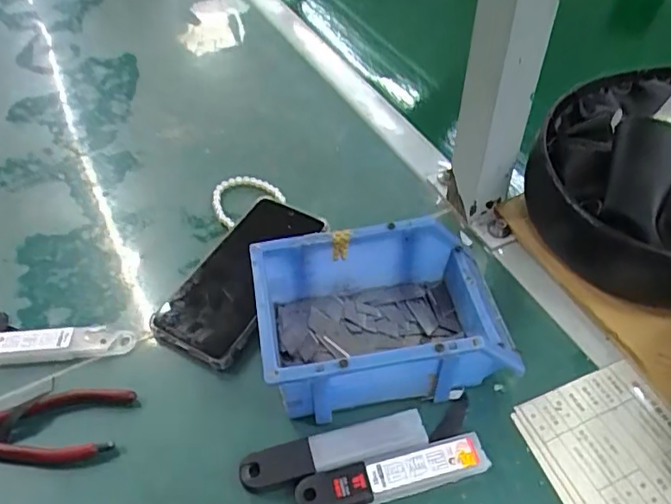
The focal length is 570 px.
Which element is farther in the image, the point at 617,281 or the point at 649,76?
the point at 649,76

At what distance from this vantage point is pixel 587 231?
44.7 cm

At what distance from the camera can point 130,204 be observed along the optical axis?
57.4 cm

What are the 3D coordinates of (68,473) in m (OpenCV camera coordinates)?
(-0.188, 0.156, 0.402)

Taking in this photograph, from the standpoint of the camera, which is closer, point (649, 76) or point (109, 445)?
point (109, 445)

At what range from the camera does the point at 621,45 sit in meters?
0.960

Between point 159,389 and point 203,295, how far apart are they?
0.083m

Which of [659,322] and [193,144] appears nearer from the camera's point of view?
[659,322]

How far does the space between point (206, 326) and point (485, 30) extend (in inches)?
12.27

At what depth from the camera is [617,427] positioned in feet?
1.345

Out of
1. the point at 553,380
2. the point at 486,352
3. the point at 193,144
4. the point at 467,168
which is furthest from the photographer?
the point at 193,144

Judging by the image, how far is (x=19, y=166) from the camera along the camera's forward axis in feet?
2.059

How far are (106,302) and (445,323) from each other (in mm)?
294

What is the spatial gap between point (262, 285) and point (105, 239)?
0.776 ft

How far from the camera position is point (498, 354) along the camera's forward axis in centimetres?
39.0

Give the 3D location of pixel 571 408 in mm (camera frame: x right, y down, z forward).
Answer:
(174, 115, 420)

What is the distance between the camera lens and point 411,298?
0.481 m

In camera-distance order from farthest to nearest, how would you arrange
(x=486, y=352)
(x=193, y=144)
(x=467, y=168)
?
1. (x=193, y=144)
2. (x=467, y=168)
3. (x=486, y=352)

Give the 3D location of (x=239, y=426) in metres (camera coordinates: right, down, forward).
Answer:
(-0.070, 0.127, 0.415)

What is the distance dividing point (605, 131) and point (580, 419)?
9.29 inches

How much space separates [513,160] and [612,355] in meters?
0.180

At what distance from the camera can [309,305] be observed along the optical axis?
47.6cm

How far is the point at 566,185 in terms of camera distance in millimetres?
477
